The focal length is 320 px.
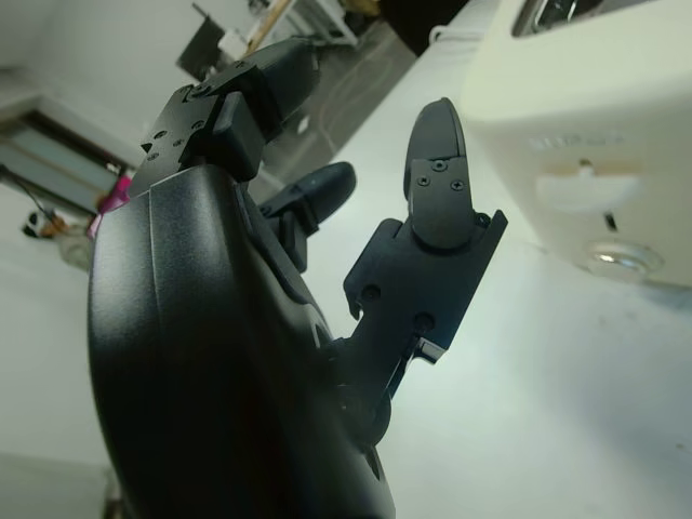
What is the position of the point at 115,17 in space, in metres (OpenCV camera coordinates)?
(-2.051, -2.152, 2.902)

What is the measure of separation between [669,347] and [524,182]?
135 mm

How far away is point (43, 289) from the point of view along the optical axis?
173.4 centimetres

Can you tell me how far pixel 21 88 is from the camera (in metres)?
2.98

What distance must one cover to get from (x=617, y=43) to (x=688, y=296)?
6.57 inches

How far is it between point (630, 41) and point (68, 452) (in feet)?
6.53

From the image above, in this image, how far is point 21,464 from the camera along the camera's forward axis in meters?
1.21

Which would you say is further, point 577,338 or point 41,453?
point 41,453

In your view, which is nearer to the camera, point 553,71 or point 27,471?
point 553,71

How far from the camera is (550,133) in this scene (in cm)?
13.3

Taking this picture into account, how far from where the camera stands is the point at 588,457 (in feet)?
0.61

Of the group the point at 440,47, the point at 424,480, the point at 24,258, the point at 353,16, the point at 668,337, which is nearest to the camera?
the point at 668,337

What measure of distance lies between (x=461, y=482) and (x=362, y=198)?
345 millimetres

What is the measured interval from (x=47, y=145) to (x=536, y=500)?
13.733 feet

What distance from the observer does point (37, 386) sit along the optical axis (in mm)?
1421

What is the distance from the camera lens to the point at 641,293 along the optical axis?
20.7 cm

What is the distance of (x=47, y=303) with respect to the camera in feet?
5.55

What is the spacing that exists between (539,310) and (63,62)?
14.401 feet

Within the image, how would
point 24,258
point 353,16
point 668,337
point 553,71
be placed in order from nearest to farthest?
point 553,71
point 668,337
point 24,258
point 353,16

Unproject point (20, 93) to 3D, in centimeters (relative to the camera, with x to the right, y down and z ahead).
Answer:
(-298.8, -148.4, 292.1)

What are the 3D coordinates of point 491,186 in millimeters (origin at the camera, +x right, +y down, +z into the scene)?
(157, -66, 327)

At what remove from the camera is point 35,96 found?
3.04 meters

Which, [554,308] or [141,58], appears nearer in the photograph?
[554,308]
